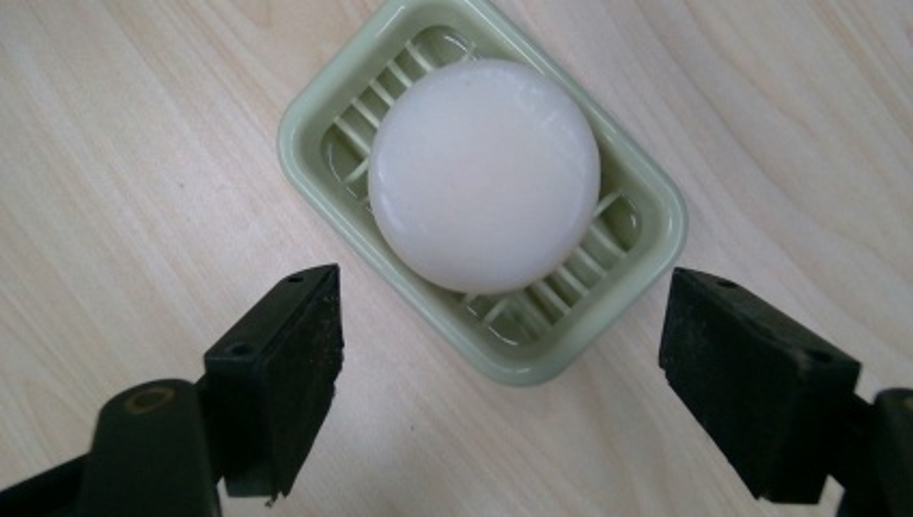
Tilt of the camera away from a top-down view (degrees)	5
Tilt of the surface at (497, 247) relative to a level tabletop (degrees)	8
